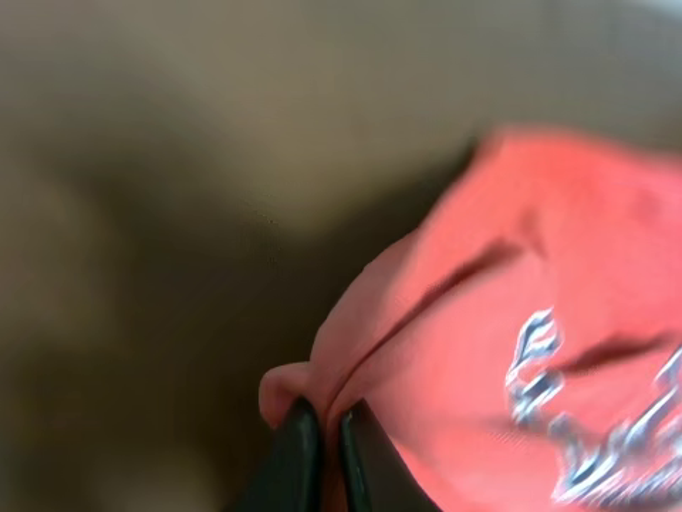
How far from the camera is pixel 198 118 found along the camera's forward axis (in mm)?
207

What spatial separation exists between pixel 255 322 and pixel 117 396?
0.179ft

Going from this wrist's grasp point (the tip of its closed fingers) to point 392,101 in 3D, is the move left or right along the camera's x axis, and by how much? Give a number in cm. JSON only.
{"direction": "right", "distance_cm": 3.3}

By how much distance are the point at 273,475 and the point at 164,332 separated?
0.118 m

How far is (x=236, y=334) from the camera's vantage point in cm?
17.6

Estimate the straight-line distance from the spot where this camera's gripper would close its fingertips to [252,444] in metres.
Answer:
0.081

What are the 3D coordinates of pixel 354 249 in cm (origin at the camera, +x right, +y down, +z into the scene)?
(0.6, -0.3, 21.4)

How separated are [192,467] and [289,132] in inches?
6.00

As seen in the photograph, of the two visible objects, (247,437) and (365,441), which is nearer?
(365,441)

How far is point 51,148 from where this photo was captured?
0.570ft

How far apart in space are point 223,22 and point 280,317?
0.521 ft

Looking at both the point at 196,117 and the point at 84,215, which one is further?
the point at 196,117

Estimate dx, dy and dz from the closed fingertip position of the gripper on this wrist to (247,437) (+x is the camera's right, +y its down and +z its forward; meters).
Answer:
(-0.030, 0.031, 0.068)

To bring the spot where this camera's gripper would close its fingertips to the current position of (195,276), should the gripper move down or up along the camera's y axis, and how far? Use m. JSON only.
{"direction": "up", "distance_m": 0.026}

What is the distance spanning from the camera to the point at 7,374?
0.140m

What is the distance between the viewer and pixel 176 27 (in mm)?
223

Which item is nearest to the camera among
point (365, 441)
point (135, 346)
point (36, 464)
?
point (365, 441)

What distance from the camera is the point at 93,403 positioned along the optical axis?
0.147 m

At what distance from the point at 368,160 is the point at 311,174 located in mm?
36

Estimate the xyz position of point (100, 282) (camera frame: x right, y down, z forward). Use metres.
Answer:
(-0.086, 0.009, 0.163)

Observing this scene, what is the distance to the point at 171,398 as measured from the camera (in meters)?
0.158

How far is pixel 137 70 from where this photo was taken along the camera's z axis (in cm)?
20.4

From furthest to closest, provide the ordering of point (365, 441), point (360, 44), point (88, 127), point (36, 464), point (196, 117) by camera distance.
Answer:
point (360, 44)
point (196, 117)
point (88, 127)
point (36, 464)
point (365, 441)

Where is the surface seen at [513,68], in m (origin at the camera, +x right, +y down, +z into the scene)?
(0.117, -0.127, 0.315)

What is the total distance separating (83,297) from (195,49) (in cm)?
13.3

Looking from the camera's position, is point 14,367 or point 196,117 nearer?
point 14,367

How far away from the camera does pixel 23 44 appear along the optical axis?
18.5 centimetres
